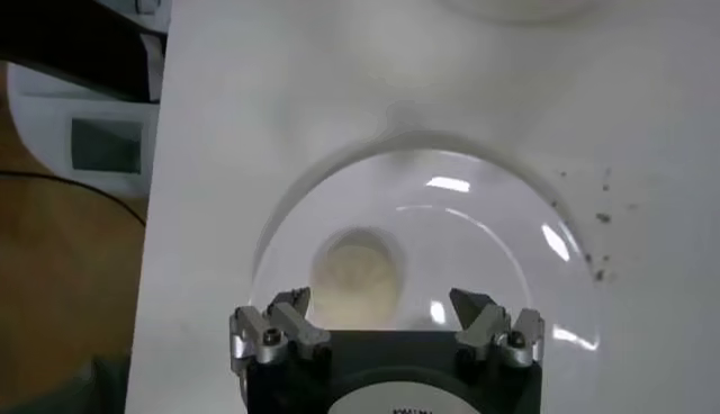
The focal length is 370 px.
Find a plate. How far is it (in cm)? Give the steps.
Location: (468, 227)
Edge pixels: (296, 205), (595, 315)
Span in pixels = sqrt((595 - 296)^2 + (315 - 205)^2) = 319 px
Real span: about 29.2 cm
Distance = focal length * real span / span in pixels = 370 * 29.2 / 319 = 33.9 cm
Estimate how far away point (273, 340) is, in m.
0.148
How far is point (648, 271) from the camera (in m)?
0.356
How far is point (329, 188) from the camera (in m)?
0.334
